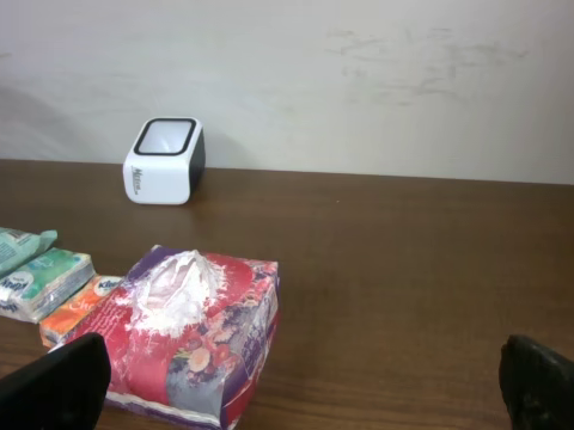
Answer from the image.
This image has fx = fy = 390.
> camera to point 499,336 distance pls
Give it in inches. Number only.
12.6
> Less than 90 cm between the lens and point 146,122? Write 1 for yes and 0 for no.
1
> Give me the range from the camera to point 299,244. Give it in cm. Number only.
44.8
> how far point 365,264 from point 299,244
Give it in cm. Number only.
8.0
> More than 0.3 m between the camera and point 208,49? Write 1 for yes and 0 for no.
1
